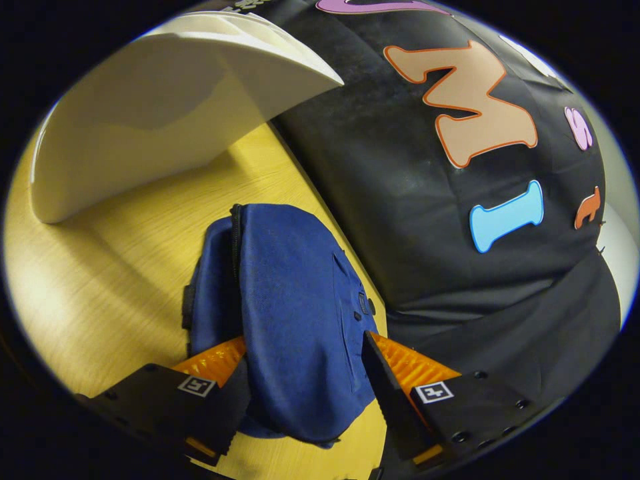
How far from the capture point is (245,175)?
0.28 m

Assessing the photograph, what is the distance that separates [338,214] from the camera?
56.9cm

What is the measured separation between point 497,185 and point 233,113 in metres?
0.58

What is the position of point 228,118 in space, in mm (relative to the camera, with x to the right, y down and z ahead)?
(-72, -109, 130)

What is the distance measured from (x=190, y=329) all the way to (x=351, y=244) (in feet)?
1.74

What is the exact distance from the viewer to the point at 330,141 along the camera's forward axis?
1.454ft

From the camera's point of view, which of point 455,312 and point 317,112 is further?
point 455,312

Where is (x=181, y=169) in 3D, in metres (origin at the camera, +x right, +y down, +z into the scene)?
(-0.138, -0.080, 0.168)

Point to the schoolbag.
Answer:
[289,321]

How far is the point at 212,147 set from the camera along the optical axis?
171 millimetres

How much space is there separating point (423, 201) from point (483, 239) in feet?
0.78

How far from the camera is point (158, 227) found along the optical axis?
135mm

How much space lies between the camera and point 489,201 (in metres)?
0.42

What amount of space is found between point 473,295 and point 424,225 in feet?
1.23

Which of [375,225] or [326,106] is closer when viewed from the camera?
[326,106]

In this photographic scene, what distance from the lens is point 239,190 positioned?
0.26m

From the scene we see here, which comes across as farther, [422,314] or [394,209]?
[422,314]

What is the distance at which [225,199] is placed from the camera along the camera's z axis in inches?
8.91
